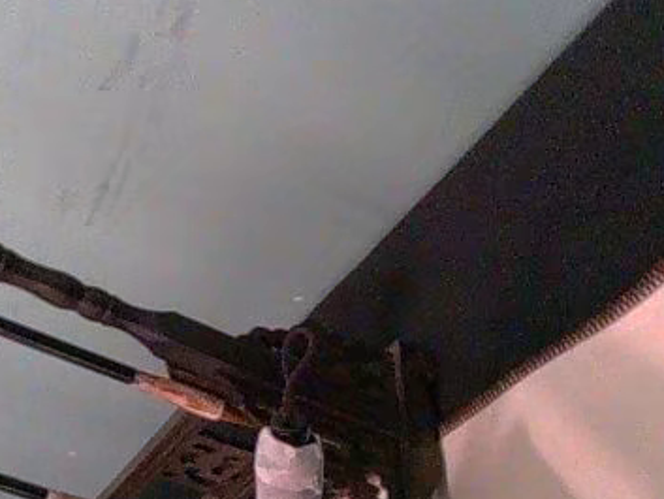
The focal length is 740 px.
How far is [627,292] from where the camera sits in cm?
27.3

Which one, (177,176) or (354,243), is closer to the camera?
(177,176)

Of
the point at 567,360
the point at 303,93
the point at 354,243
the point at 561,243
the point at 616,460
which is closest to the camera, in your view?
the point at 616,460

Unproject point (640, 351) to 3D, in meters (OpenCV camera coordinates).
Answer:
(0.102, 0.034, 0.257)

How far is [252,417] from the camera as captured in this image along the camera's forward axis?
0.922 ft

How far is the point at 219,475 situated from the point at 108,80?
0.687ft

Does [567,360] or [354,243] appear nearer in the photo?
[567,360]

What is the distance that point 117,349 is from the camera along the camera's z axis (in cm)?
53.2

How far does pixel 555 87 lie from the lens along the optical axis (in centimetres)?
36.2

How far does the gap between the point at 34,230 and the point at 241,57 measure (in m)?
0.18

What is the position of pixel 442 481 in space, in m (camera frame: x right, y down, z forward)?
(0.046, 0.097, 0.311)

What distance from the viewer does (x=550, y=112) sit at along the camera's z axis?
35.9 centimetres

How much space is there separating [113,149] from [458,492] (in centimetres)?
25.8

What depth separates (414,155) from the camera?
0.42m

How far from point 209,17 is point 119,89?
64 mm

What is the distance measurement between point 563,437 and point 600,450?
18mm

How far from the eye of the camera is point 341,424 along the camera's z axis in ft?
0.98

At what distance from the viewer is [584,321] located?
0.29 metres

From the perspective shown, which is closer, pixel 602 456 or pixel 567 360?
pixel 602 456

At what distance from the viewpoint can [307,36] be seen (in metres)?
0.37

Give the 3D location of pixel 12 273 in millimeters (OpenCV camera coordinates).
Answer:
(-112, 8, 248)

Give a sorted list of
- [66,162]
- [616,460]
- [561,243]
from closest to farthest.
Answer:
[616,460] < [561,243] < [66,162]

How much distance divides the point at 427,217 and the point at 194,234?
0.14 m
